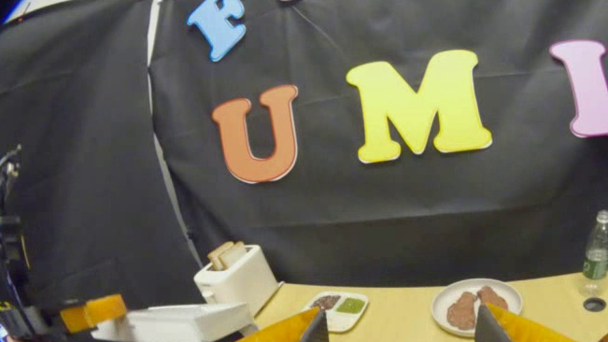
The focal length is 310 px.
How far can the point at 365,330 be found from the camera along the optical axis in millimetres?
566

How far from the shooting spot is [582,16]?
1.496ft

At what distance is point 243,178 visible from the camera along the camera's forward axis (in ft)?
3.169

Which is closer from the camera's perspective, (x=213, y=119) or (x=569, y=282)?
(x=569, y=282)

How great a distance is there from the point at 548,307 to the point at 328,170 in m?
0.694

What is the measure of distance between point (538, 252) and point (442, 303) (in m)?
0.336

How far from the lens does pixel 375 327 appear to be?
0.567 metres

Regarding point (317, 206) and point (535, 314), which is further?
point (317, 206)

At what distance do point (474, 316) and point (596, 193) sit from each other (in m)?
0.502

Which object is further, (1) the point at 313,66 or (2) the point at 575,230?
(1) the point at 313,66

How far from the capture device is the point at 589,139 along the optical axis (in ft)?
1.635

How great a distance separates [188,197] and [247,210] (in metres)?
0.266

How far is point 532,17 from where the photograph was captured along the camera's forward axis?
547 mm

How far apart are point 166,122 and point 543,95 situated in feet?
3.898

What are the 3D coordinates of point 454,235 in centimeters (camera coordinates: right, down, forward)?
(39.2, 19.6, 70.2)

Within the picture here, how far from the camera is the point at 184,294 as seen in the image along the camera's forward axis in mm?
933

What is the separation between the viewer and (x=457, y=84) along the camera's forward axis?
0.683m

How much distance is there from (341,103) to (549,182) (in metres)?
0.618

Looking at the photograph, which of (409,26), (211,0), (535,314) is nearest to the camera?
(535,314)

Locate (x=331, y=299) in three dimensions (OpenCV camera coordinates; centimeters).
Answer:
(5.3, 37.5, 71.5)

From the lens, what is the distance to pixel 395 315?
59.0 cm

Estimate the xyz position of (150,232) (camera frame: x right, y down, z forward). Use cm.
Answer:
(-54.4, 21.2, 91.9)

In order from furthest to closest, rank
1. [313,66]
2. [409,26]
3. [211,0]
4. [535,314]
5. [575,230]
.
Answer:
1. [211,0]
2. [313,66]
3. [409,26]
4. [575,230]
5. [535,314]
